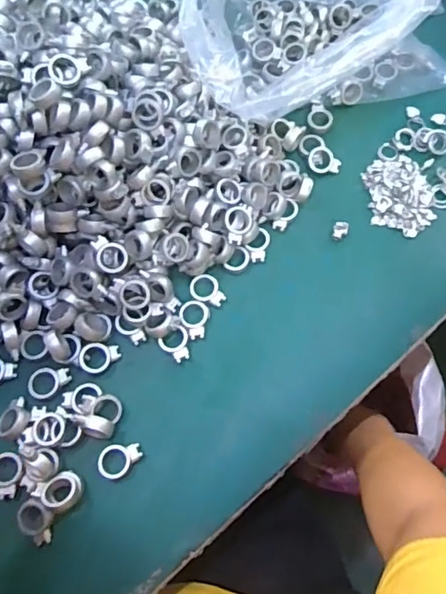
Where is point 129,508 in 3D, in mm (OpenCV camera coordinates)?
(-75, 172, 431)

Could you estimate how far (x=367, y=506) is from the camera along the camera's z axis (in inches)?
17.14

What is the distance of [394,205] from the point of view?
48.5 cm

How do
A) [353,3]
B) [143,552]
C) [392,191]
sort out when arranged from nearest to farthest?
1. [143,552]
2. [392,191]
3. [353,3]

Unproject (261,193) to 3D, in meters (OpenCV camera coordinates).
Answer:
(0.038, -0.102, 0.488)

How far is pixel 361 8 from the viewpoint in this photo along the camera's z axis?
545mm

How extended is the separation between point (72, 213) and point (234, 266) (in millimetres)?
153

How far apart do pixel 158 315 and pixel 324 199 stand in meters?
0.200

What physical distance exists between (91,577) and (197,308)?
9.02 inches

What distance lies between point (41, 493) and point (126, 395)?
0.317 ft

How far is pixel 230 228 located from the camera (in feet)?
1.529

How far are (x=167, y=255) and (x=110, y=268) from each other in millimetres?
50

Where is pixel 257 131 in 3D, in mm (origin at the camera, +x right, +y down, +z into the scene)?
(36, -174, 519)

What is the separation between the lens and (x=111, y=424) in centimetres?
43.6

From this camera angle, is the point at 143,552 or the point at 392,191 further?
the point at 392,191

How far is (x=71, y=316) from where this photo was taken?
0.459 m

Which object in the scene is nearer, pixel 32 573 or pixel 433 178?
pixel 32 573

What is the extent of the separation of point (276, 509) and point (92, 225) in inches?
13.45

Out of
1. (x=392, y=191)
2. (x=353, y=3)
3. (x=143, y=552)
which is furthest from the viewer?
(x=353, y=3)

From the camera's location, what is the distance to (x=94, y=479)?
0.436m

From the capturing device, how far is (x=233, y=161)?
476 mm

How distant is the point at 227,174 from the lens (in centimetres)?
47.8

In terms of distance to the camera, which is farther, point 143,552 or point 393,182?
point 393,182
